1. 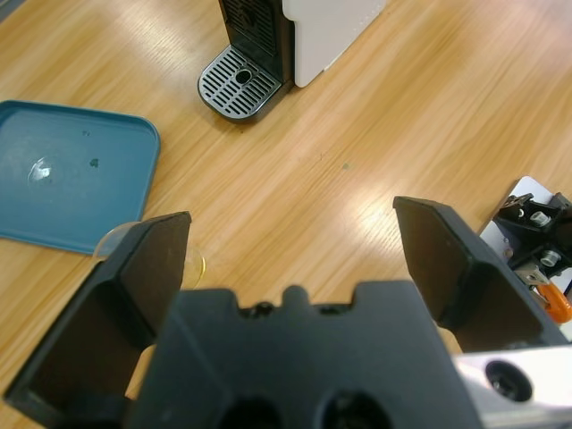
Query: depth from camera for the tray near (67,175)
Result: about 31.7 cm
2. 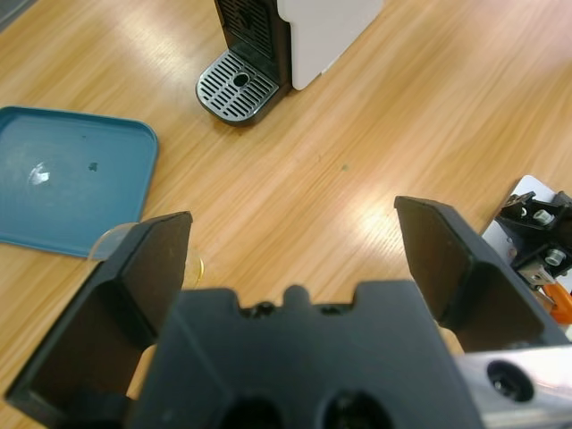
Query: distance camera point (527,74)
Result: about 34.1 cm
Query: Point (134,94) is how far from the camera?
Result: about 34.0 cm
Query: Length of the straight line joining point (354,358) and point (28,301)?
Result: about 40.0 cm
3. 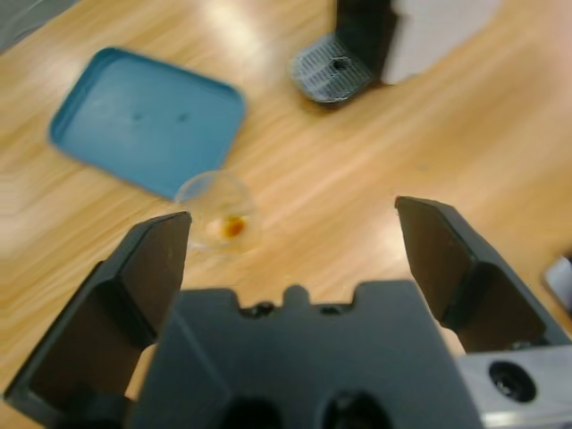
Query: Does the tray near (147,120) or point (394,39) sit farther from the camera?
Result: the tray near (147,120)
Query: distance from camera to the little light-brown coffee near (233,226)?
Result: about 31.6 cm
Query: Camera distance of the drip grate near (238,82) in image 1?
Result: about 31.2 cm
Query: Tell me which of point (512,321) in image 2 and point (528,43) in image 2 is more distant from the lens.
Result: point (528,43) in image 2
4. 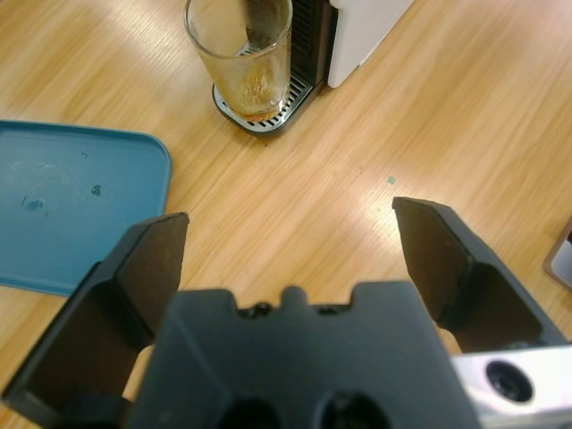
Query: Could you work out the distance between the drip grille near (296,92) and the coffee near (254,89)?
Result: about 6.7 cm
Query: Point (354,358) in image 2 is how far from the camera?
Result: about 4.4 cm
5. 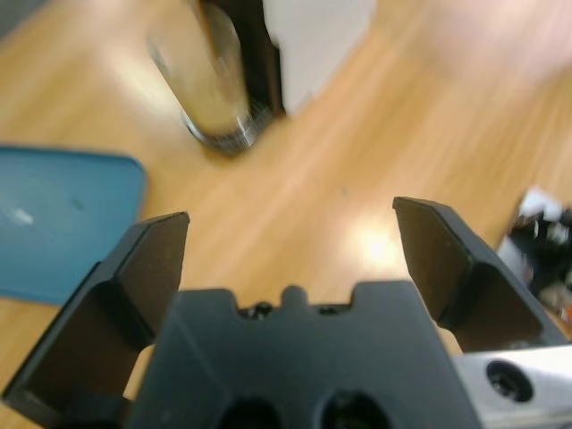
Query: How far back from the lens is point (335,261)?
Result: about 28.7 cm
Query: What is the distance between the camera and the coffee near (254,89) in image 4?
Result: about 20.4 cm
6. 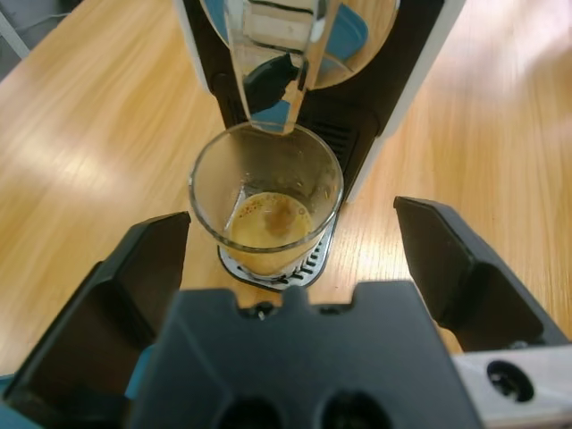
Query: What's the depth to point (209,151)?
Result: about 13.5 cm
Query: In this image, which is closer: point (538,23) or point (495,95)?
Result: point (495,95)
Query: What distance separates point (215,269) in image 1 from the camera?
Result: about 30.3 cm
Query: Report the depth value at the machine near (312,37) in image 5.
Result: about 25.5 cm
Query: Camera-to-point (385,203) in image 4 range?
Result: about 26.9 cm
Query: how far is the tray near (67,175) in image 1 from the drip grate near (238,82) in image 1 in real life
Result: about 23.3 cm
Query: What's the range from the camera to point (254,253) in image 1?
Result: about 30.5 cm
